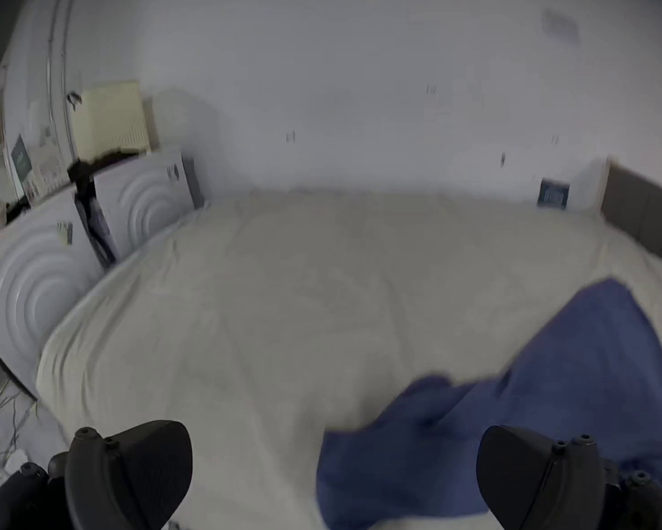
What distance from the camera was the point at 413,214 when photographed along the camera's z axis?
0.741m

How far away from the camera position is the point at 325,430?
234 millimetres

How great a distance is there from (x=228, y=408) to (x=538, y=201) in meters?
1.425

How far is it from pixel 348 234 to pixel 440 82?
853 millimetres

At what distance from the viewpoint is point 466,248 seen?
53.7cm

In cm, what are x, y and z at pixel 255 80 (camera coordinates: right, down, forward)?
(-36.1, -90.4, 102.1)

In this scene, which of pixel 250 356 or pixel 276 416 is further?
pixel 250 356

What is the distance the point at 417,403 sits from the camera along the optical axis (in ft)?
0.769

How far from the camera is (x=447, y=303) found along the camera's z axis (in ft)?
1.263

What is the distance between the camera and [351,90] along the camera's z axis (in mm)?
973

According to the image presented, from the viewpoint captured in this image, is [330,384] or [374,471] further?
[330,384]

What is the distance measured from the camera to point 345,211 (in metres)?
0.787

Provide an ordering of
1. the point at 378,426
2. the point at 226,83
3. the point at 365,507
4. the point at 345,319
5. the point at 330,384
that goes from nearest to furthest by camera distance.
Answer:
the point at 365,507 < the point at 378,426 < the point at 330,384 < the point at 345,319 < the point at 226,83

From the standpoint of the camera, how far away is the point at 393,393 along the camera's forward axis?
26.4 centimetres

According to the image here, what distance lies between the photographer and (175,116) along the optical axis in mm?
1180

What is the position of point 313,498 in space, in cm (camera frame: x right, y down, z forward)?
(-1.9, 21.5, 17.1)

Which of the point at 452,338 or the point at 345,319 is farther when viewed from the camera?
the point at 345,319

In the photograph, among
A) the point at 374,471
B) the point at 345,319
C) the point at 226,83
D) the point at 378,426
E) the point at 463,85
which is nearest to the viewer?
the point at 374,471

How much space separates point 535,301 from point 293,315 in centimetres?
42.9

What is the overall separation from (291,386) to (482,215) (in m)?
0.754

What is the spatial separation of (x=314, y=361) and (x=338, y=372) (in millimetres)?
38

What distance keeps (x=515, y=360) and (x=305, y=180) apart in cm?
117.2

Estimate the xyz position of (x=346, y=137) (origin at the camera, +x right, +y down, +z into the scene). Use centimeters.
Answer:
(6.7, -58.0, 108.8)
